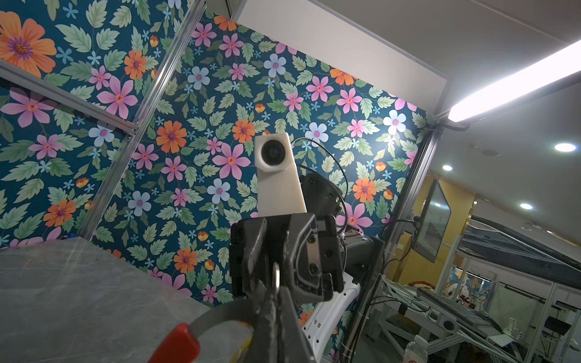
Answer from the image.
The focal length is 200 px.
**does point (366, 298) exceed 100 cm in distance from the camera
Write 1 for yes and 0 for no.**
0

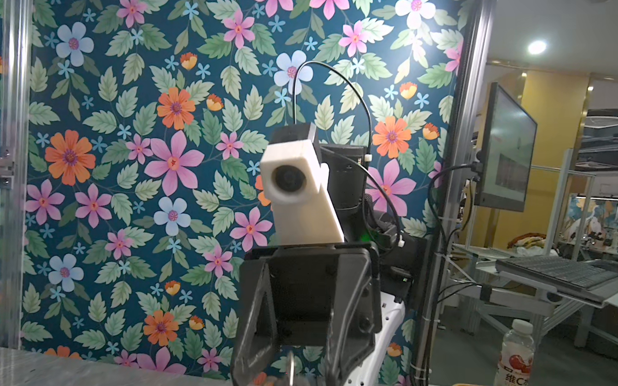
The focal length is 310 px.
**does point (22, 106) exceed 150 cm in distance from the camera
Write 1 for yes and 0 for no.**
0

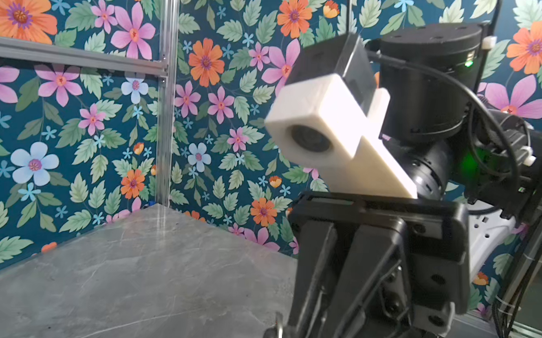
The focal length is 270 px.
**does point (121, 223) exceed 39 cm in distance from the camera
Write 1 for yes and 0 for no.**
1

